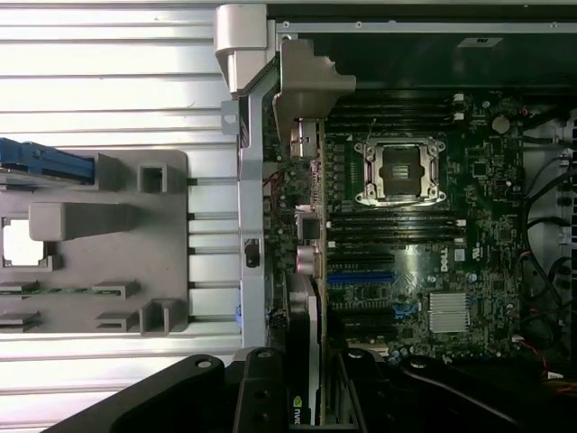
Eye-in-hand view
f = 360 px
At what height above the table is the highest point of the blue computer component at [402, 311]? approximately 2.6 cm
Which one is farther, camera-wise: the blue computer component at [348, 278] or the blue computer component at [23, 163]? the blue computer component at [348, 278]
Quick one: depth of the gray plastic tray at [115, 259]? approximately 40.2 cm
